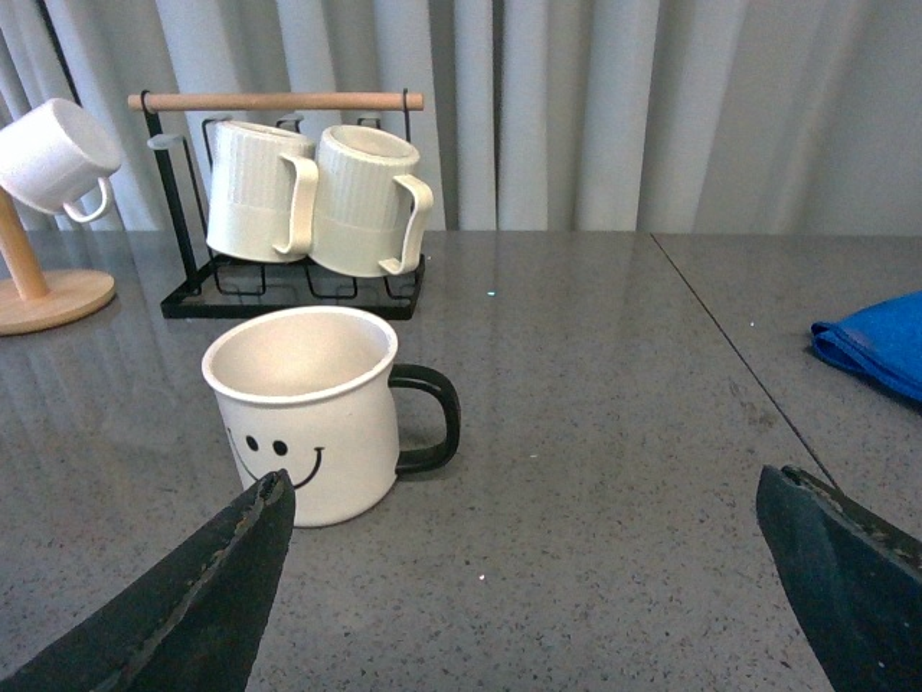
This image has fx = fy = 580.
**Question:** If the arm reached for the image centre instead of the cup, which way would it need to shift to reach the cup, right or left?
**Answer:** left

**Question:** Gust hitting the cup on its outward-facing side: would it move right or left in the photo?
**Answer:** right

